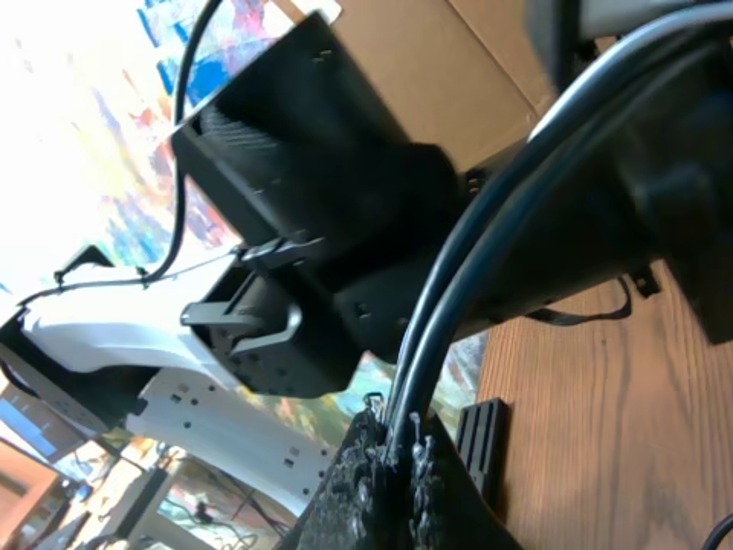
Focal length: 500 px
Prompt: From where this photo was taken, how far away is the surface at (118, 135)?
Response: ~105 centimeters.

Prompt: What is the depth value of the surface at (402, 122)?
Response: ~81 centimeters.

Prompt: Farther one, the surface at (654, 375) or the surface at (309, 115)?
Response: The surface at (654, 375).

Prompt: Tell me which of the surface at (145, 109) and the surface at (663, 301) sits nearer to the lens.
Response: The surface at (663, 301).

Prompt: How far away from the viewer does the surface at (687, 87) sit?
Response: ~10 centimeters.

